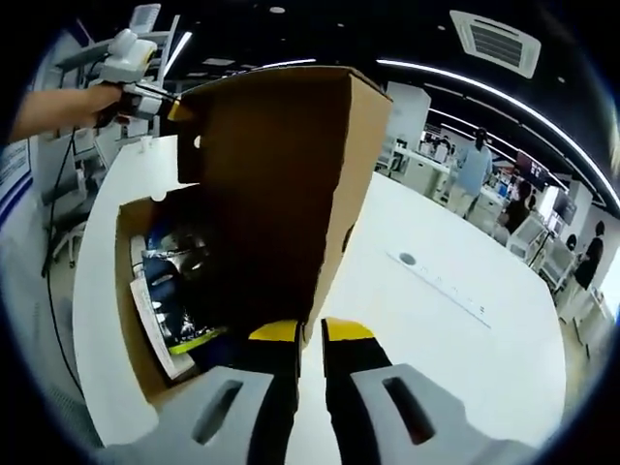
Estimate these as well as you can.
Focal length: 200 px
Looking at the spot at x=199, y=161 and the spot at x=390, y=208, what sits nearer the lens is the spot at x=199, y=161.
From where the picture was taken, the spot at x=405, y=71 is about 3.37 m away.
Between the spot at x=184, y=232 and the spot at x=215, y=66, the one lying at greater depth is the spot at x=215, y=66.
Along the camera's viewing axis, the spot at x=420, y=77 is 3.32 m out.
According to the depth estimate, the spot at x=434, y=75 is 2.81 m from the camera.
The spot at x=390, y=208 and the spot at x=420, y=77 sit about 5.02 m from each other.
